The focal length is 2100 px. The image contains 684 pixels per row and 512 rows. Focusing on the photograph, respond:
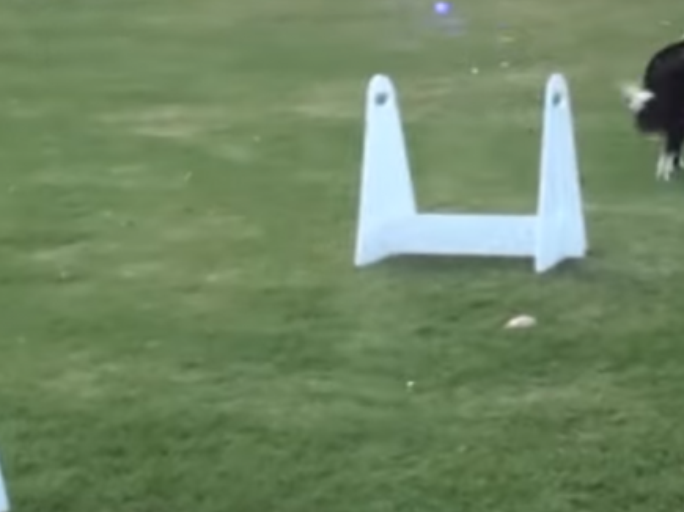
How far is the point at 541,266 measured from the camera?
7553 mm

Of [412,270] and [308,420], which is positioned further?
[412,270]

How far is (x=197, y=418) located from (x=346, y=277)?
1.63 meters

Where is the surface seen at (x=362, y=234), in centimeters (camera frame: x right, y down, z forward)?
(8, -8, 788)

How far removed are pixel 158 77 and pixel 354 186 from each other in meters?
3.97

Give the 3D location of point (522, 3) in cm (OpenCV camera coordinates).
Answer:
(140, -197, 1628)

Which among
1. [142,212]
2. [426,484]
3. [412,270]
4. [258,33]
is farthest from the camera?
[258,33]

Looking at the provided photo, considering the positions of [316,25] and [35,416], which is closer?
[35,416]

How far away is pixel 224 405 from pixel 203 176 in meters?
3.70

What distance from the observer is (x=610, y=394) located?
6160 millimetres

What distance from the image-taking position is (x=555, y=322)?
6943 mm

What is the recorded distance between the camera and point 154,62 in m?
13.9

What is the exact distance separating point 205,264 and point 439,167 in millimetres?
2040

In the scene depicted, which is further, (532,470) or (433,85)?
(433,85)

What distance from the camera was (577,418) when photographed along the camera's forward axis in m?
5.95

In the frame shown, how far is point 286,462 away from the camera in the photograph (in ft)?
18.9

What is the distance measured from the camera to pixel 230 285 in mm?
7757

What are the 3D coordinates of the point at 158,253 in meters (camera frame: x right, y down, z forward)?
(-0.72, -0.01, 8.35)

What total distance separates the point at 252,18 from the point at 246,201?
23.2 ft

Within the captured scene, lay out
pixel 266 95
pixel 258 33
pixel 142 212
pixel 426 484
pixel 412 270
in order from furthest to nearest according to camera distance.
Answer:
pixel 258 33, pixel 266 95, pixel 142 212, pixel 412 270, pixel 426 484

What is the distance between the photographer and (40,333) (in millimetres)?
7237

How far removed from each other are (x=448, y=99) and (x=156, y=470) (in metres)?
6.28

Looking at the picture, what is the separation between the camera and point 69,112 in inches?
472
